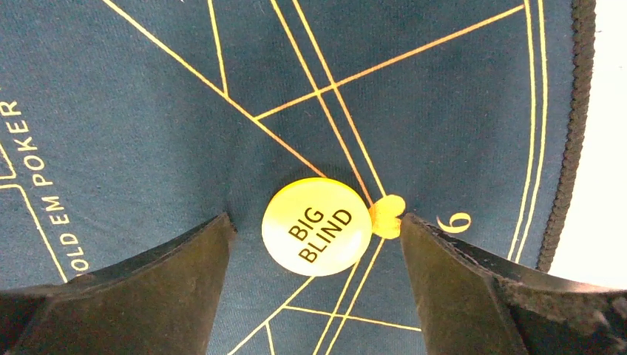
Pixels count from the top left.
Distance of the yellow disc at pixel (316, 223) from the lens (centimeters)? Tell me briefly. In camera coordinates, the yellow disc at pixel (316, 223) has a depth of 14.5 centimeters.
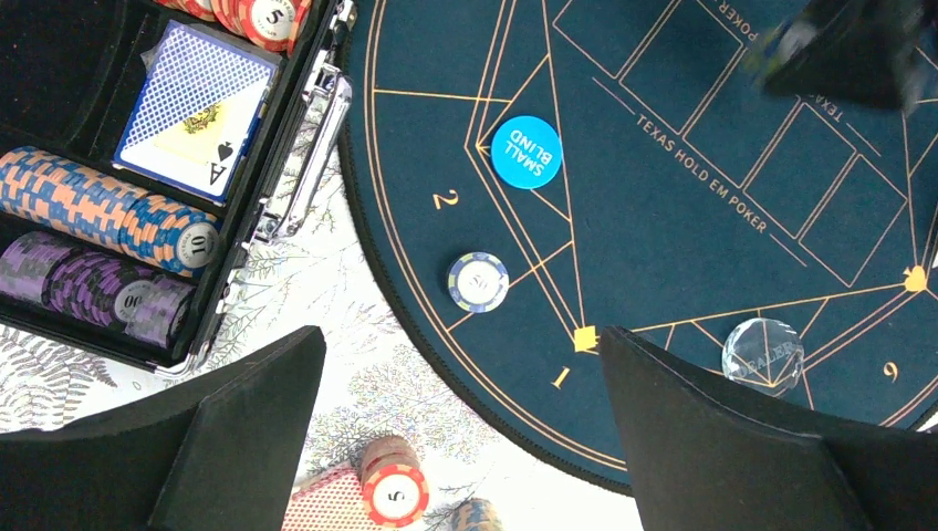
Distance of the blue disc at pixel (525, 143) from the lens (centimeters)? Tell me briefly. In camera coordinates, the blue disc at pixel (525, 143) has a depth of 32.8 centimeters.
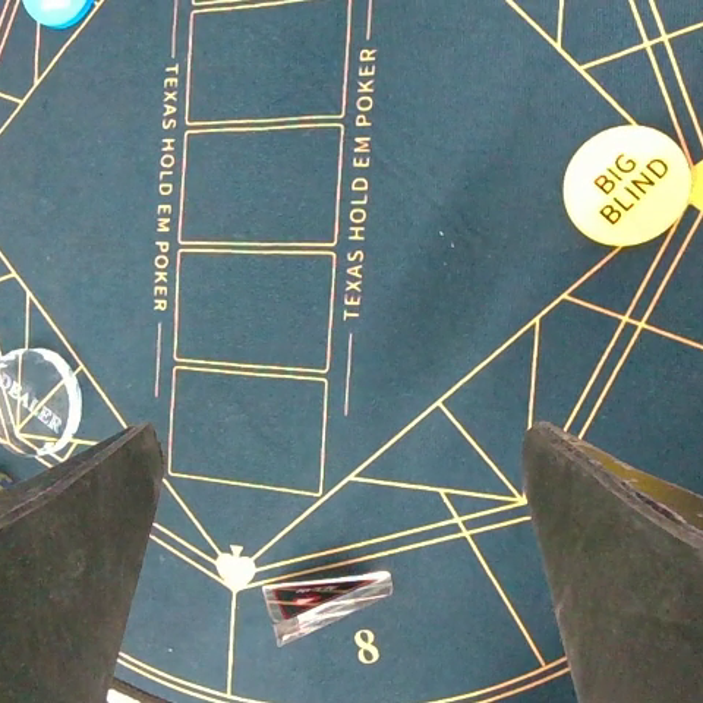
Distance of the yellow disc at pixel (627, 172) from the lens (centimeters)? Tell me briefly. In camera coordinates, the yellow disc at pixel (627, 172) has a depth of 26.9 centimeters.
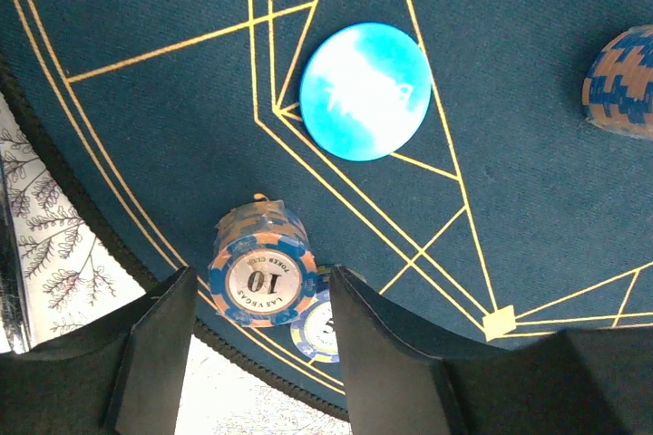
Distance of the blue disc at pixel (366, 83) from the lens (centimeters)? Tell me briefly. In camera coordinates, the blue disc at pixel (366, 83) has a depth of 14.4 centimeters.
